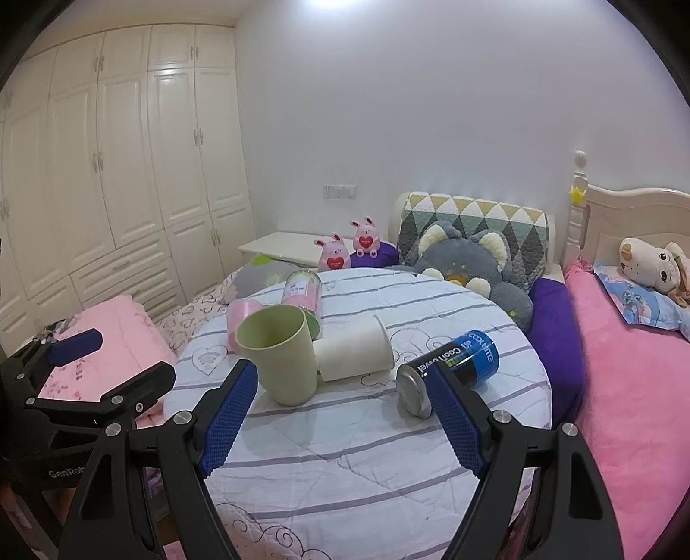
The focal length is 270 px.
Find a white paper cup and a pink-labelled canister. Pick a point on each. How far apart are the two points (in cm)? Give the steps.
White paper cup: pixel (358, 350), depth ≈ 30.5 cm
Pink-labelled canister: pixel (240, 308), depth ≈ 39.3 cm
Gap across the image ≈ 18.0 cm
Depth gap = 39.3 − 30.5 = 8.8 cm
Total distance = √(gap across the image² + depth gap²) = √(18.0² + 8.8²) = 20.0 cm
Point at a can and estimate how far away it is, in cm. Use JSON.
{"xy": [470, 356], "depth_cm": 25.7}
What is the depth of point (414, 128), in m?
1.09
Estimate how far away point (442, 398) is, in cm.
9.7
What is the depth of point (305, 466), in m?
0.22
